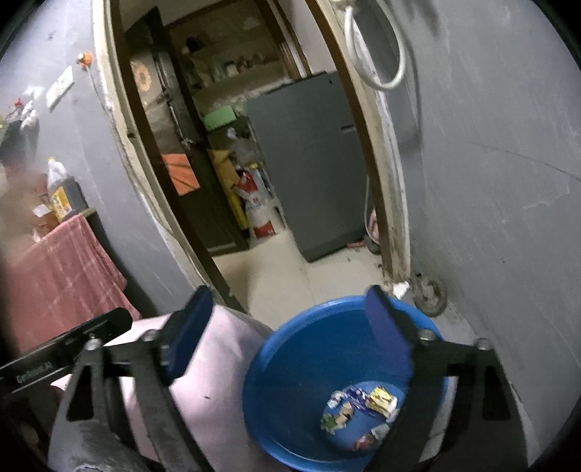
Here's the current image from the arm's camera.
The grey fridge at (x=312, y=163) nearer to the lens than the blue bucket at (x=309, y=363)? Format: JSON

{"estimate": false}

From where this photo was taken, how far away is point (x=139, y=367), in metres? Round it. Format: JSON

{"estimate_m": 0.05}

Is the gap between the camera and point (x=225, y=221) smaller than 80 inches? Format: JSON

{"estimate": true}

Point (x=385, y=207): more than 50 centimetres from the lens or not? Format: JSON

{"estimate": true}

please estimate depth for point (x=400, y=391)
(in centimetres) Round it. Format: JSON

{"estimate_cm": 34}

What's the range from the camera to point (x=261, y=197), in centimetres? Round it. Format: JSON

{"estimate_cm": 153}

